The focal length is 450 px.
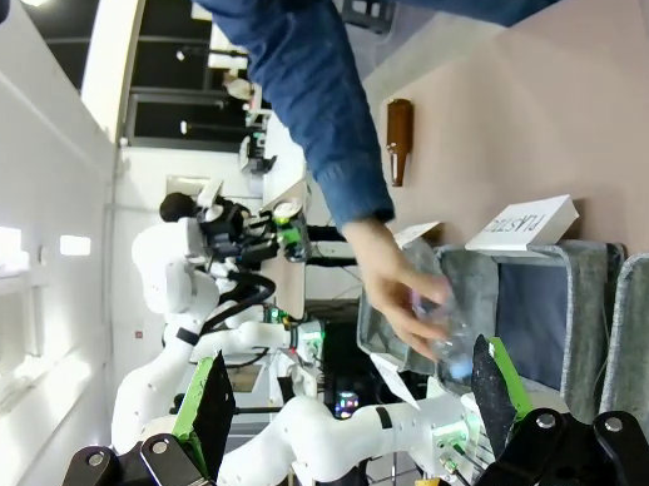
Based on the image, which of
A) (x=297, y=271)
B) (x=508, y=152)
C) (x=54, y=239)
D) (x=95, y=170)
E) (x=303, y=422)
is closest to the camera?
(x=508, y=152)

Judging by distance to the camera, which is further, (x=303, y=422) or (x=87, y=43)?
(x=87, y=43)

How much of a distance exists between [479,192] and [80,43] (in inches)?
242.06

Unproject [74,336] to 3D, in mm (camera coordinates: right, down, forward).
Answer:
(-2337, 860, 3772)

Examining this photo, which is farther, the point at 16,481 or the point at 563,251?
the point at 16,481

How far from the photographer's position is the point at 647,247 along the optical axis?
1.342ft

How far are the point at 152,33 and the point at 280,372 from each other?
5.690 m

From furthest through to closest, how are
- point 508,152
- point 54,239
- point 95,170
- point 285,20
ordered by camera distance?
point 95,170, point 54,239, point 508,152, point 285,20

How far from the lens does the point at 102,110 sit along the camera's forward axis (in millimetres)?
5149

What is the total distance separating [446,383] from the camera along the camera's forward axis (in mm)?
660

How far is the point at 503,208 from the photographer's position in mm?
669

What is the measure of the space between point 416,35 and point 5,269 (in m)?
3.114

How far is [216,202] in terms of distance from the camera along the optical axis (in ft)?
2.568

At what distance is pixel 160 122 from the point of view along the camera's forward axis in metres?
5.852

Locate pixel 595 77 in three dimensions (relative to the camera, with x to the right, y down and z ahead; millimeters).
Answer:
(337, -209, 475)

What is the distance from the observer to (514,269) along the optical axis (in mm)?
630

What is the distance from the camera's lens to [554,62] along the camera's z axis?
54.8 cm

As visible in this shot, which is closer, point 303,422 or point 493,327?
point 493,327

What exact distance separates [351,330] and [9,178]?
2326mm

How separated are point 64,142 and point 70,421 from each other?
243.3 cm

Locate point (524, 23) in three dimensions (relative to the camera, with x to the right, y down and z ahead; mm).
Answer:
(306, -341, 602)

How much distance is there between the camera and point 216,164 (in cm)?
605.4

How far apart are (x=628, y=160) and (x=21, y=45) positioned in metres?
3.218
